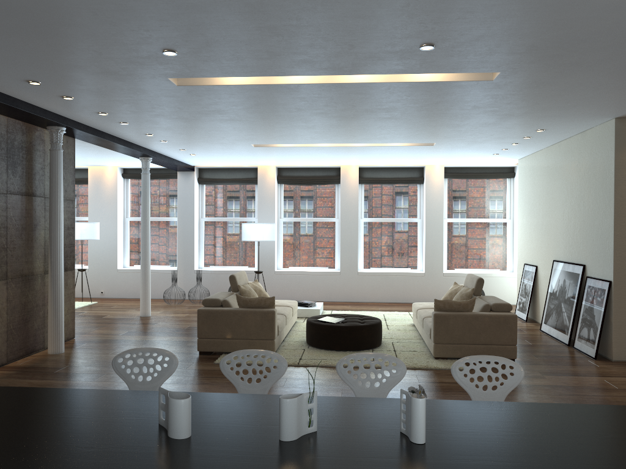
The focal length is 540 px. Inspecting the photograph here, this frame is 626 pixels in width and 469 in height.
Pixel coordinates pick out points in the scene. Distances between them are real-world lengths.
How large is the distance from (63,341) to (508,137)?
6.86 metres

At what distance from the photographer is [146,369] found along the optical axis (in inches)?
242

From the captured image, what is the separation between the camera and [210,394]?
9.39 ft

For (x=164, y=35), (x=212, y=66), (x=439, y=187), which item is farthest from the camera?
(x=439, y=187)

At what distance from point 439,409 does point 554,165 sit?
23.4ft

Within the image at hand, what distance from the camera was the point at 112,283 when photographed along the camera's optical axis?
40.6 ft

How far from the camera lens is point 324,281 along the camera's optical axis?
12.0 metres

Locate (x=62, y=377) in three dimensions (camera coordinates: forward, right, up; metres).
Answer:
(5.84, -2.70, -1.54)

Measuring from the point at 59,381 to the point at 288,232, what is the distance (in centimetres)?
718

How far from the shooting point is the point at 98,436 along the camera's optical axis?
89.6 inches

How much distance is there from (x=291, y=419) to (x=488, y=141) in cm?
720

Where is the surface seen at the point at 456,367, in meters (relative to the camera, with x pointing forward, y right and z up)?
(3.30, 0.88, -0.81)

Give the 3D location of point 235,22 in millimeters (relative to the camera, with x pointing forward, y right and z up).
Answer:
(3637, -519, 1425)

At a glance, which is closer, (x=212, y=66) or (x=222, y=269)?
(x=212, y=66)

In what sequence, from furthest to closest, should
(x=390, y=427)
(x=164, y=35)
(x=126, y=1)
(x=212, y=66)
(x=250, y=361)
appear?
1. (x=250, y=361)
2. (x=212, y=66)
3. (x=164, y=35)
4. (x=126, y=1)
5. (x=390, y=427)

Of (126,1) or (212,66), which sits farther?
(212,66)

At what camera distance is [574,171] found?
25.9 ft

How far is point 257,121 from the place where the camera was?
6.98 metres

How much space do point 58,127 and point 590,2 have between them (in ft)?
19.9

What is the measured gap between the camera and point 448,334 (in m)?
6.61

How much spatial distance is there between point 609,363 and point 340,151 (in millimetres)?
5362

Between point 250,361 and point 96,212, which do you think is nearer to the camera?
point 250,361

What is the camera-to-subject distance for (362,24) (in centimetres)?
367
